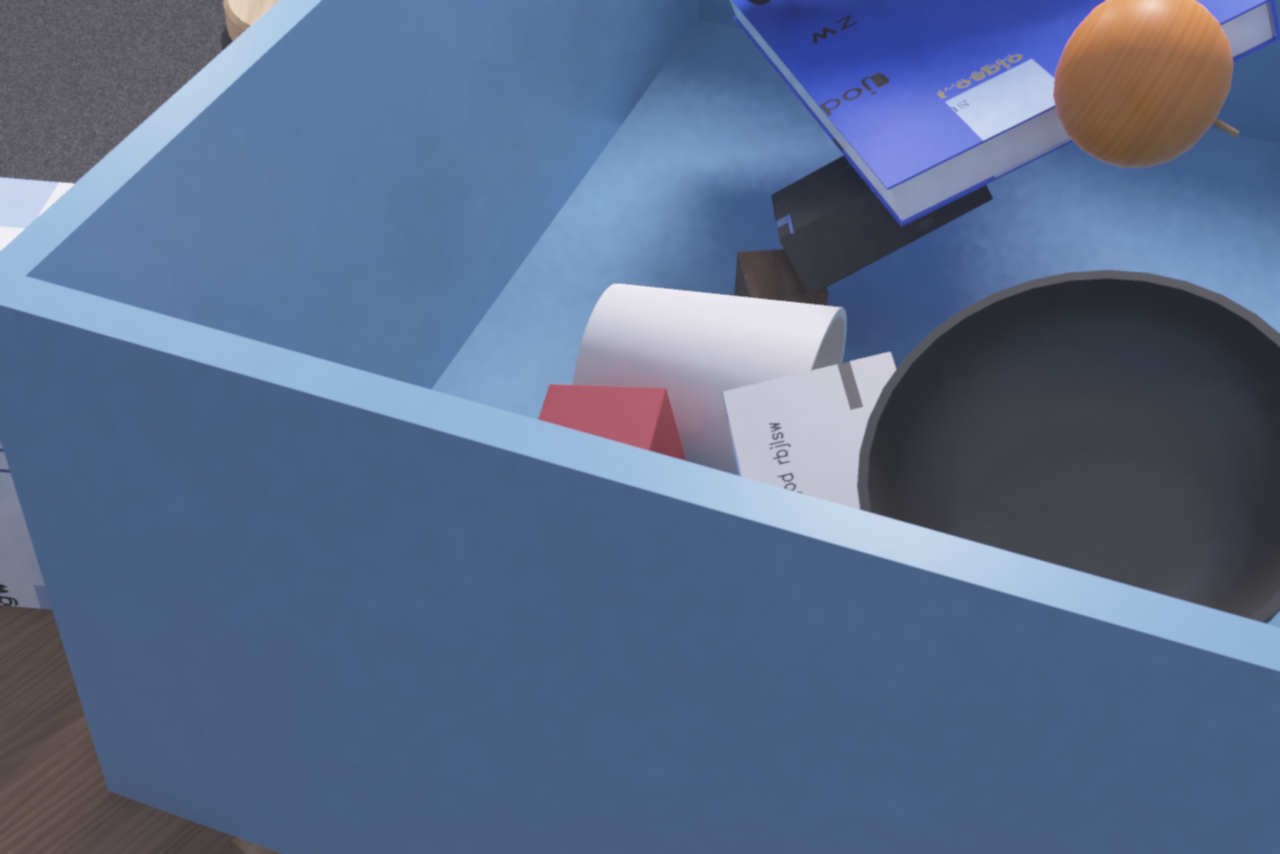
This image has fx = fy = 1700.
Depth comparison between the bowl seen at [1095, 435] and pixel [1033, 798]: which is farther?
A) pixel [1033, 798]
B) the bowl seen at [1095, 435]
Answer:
B
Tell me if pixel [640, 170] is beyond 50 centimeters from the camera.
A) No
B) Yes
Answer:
B
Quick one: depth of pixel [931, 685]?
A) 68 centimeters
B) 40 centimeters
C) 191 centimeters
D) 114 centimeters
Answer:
B
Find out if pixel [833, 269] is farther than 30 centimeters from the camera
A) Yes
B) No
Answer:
A
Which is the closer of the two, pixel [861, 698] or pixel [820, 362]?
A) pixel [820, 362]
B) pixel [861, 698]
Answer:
B
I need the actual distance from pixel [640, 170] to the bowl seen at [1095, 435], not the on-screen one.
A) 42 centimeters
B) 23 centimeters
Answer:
A
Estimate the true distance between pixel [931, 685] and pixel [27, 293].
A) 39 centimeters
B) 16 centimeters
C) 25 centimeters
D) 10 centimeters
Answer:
C
